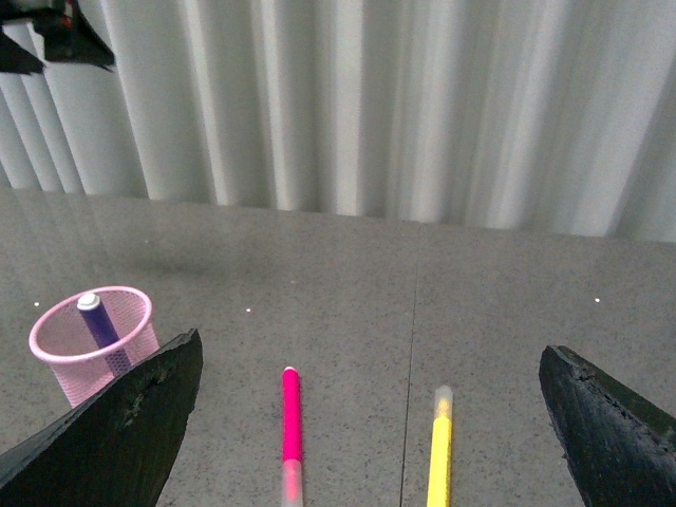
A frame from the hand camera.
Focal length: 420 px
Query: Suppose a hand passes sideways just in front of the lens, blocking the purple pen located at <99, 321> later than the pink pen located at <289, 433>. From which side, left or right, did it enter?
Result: Right
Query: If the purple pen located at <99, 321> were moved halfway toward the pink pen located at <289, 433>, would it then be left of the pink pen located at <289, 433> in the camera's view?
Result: Yes
